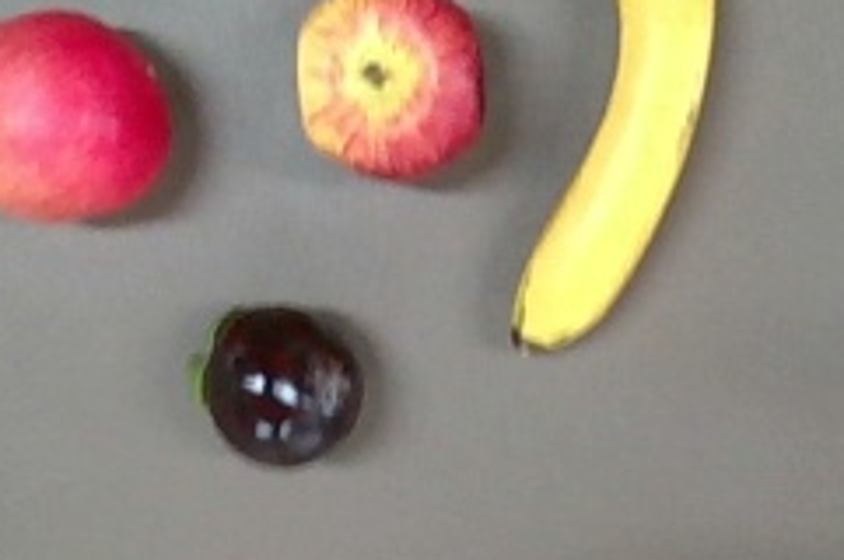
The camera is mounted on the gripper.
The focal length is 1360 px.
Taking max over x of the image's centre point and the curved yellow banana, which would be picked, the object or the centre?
The object.
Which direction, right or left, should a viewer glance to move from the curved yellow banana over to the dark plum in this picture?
Left.
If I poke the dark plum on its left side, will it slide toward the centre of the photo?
Yes.
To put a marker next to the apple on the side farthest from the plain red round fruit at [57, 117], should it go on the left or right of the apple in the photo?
Right.
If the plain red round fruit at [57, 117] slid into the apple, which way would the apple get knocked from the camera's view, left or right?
Right.
